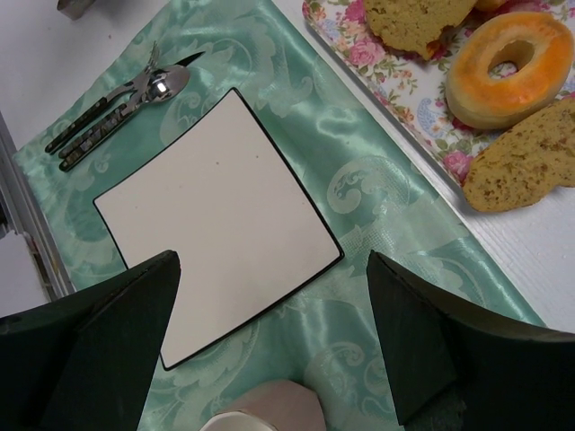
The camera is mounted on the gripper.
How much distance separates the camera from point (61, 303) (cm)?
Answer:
9
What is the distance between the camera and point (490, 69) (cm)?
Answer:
30
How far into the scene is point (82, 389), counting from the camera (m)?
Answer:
0.08
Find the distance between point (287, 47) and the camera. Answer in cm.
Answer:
38
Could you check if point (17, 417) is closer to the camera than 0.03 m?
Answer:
No.
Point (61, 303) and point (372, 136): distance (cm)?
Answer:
30
